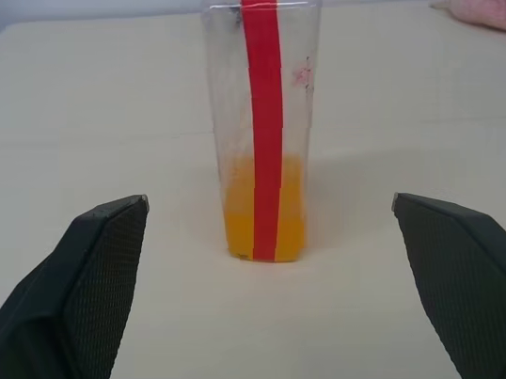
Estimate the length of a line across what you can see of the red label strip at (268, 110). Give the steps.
True span ≈ 1.2 cm
Endpoints: (252, 112), (282, 110)
Apparent span = sqrt((282 - 252)^2 + (112 - 110)^2) = 30 px
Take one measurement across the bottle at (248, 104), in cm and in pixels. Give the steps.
True span ≈ 4.1 cm
Endpoints: (211, 104), (311, 104)
Apparent span = 311 - 211 = 100 px
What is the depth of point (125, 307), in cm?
8.3
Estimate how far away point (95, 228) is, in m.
0.073
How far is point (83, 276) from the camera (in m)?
0.064
